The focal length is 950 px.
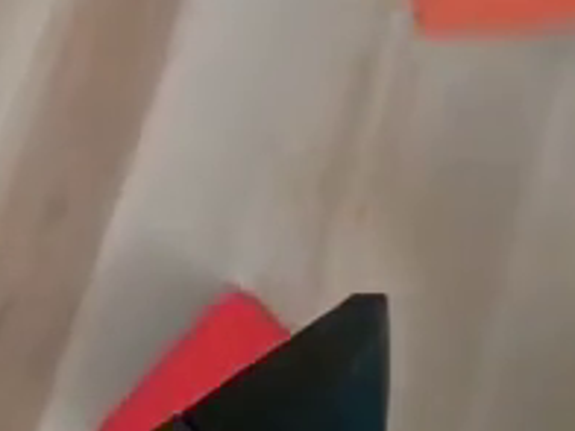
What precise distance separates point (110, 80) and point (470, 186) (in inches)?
5.20

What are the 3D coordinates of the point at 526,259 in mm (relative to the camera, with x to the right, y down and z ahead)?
(85, 16, 330)

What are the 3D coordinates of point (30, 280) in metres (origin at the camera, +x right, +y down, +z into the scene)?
(-0.082, 0.021, 0.343)

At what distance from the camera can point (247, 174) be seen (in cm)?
34.3

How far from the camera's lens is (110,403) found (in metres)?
0.335

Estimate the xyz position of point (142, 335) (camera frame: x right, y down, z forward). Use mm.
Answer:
(-46, 40, 337)

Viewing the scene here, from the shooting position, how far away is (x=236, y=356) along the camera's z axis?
0.999ft

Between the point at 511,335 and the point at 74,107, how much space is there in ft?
0.564

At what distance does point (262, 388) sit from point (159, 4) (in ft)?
0.951

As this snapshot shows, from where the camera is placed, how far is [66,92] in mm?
352

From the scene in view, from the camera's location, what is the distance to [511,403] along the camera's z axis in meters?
0.323

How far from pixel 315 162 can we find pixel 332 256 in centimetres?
3.4

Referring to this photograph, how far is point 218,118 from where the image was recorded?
34.6 cm

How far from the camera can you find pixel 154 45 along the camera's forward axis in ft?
1.156

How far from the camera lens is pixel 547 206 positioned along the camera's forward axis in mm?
332

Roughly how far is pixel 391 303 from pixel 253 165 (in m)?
0.068

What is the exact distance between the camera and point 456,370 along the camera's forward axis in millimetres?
326
